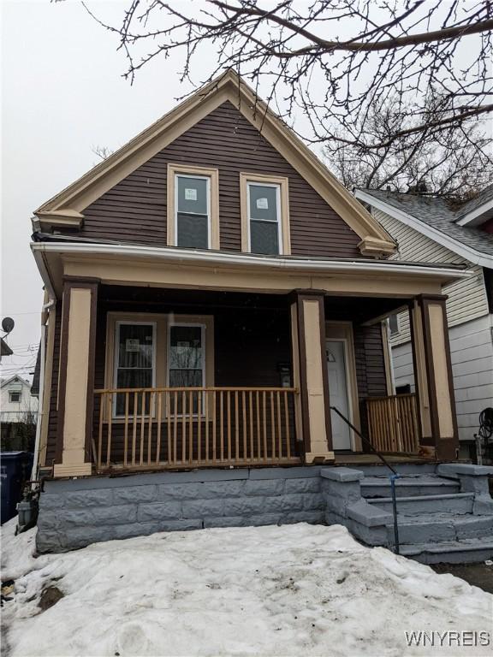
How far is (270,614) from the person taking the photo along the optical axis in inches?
132

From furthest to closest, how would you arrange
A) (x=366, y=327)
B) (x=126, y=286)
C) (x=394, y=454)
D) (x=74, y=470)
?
(x=366, y=327) > (x=394, y=454) > (x=126, y=286) > (x=74, y=470)

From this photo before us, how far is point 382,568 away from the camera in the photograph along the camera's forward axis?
3.99 m

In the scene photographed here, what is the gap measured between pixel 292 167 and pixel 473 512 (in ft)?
21.1

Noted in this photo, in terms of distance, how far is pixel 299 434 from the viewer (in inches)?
251

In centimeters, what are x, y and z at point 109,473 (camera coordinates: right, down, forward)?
(-156, 165, 545)

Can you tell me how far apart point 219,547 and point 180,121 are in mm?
6937

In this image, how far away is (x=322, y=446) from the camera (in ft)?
20.3

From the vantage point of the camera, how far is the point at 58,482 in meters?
5.28

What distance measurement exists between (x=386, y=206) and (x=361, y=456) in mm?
7654

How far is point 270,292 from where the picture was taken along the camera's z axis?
6695 millimetres

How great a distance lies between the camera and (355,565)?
13.2ft

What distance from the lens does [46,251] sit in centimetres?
564

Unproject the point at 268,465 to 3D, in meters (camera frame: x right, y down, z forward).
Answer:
(0.27, 1.71, 5.97)

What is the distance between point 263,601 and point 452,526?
238 cm

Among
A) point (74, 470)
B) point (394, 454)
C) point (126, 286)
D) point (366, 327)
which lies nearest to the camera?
point (74, 470)

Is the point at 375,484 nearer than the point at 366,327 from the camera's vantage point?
Yes

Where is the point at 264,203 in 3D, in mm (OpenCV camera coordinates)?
(333, -2269, 8680)

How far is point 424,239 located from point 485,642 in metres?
9.78

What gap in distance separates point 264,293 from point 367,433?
3457 mm

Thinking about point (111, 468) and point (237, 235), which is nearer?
point (111, 468)

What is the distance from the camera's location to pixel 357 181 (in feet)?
67.9

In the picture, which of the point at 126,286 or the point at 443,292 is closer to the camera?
the point at 126,286
